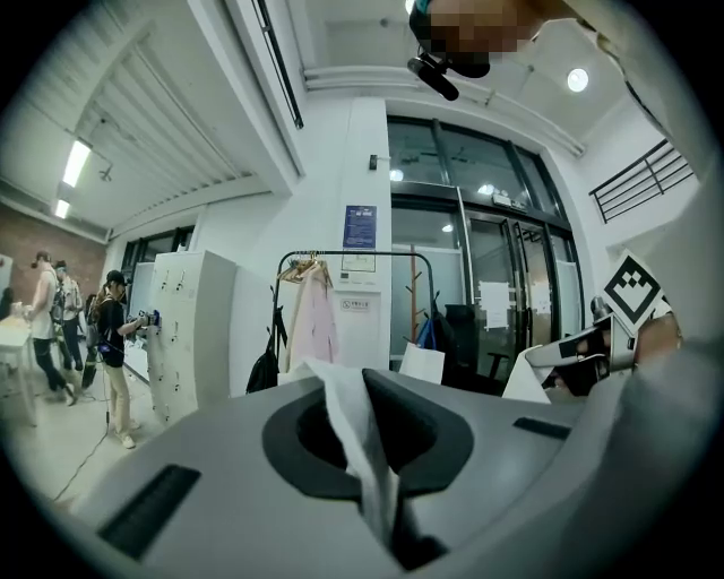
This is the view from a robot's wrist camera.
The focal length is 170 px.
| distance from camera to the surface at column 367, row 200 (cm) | 162.0 |
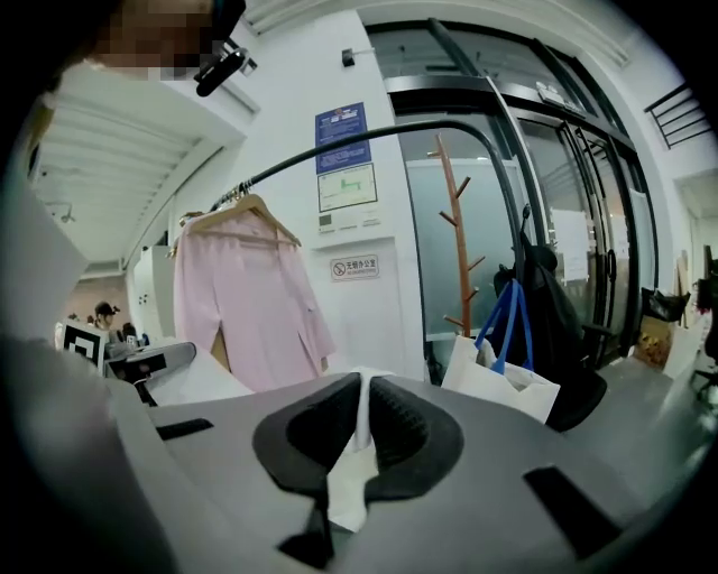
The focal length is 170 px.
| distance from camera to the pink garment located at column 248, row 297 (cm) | 42.4 |
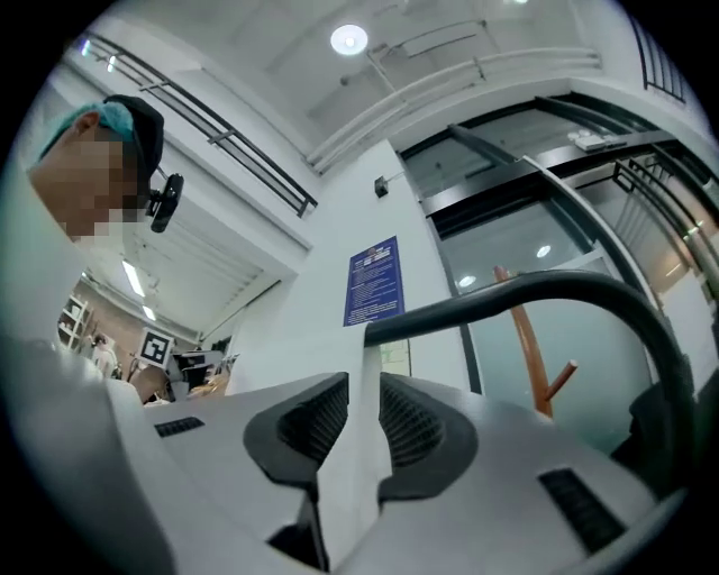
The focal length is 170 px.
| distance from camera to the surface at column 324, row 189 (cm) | 252.4 |
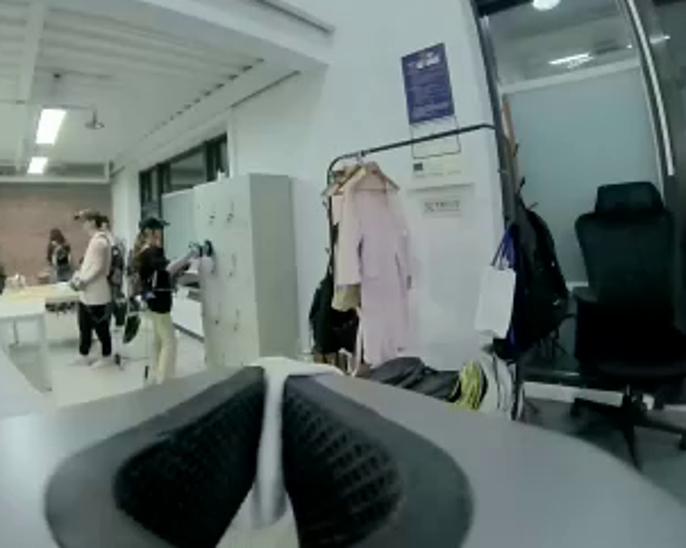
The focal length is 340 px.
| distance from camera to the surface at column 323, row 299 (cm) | 211.5 |
